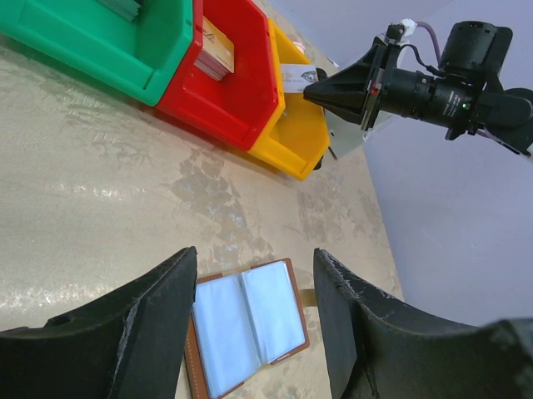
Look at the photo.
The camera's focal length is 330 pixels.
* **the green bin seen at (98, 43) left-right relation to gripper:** Left.
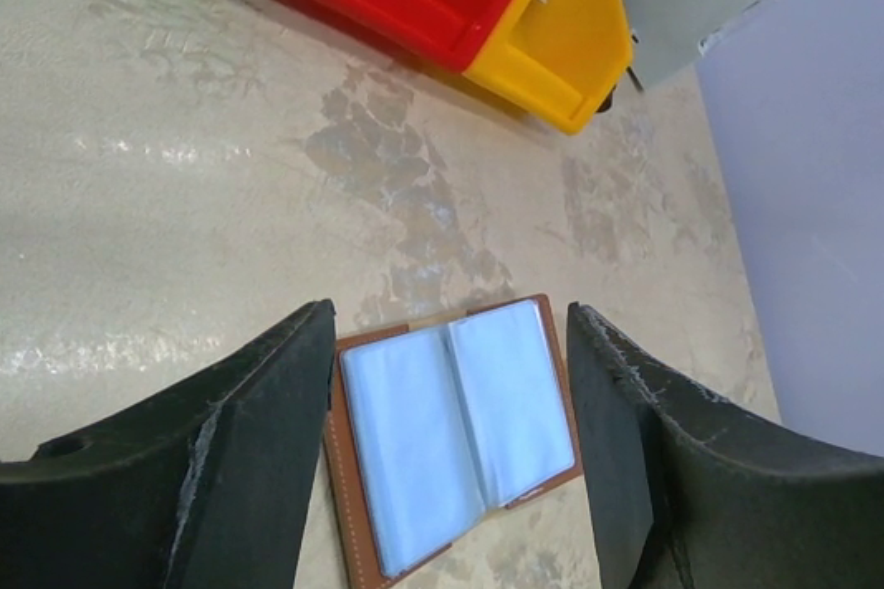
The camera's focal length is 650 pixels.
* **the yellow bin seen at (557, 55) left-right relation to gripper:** Right.
